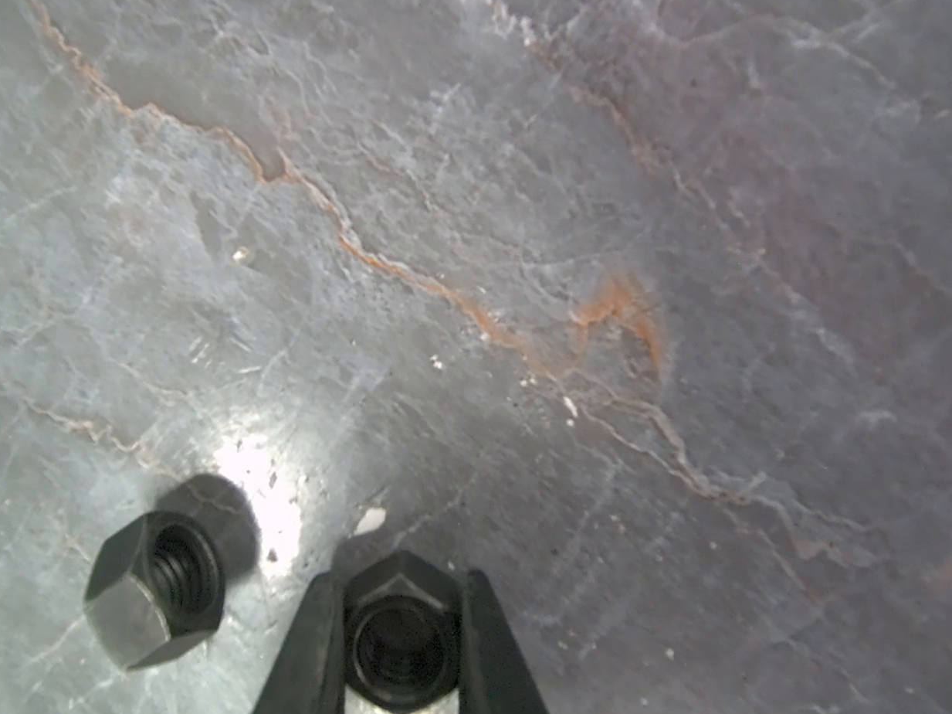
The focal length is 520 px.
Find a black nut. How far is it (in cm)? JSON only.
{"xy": [154, 591], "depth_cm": 8.2}
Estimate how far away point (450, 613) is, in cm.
8.7
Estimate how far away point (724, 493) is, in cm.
9.4
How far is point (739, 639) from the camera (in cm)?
9.5
